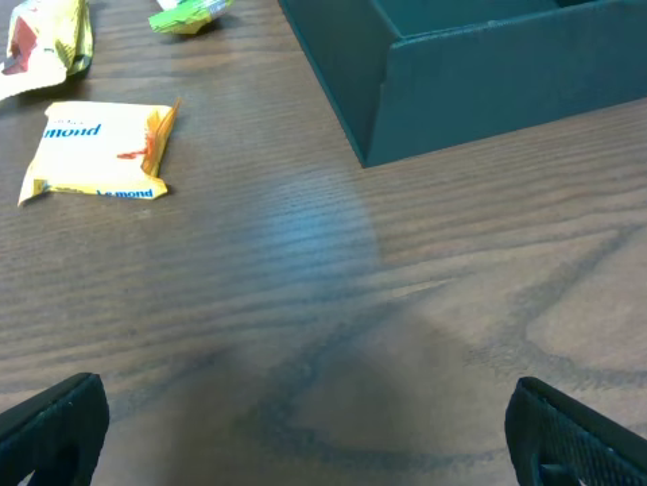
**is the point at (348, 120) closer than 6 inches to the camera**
No.

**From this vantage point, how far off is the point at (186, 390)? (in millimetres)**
Approx. 179 millimetres.

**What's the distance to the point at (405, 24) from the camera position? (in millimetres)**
Approx. 312 millimetres.

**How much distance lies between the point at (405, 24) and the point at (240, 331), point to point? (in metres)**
Approx. 0.246 metres.

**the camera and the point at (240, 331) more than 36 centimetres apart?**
No.

